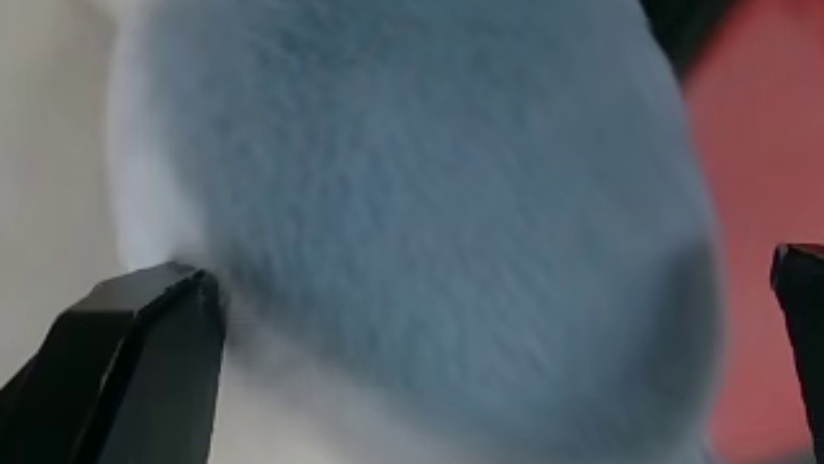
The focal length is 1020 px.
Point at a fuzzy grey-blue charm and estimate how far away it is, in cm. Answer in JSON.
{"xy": [422, 208], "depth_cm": 9.3}
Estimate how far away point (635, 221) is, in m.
0.10
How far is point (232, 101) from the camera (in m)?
0.09
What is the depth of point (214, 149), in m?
0.09
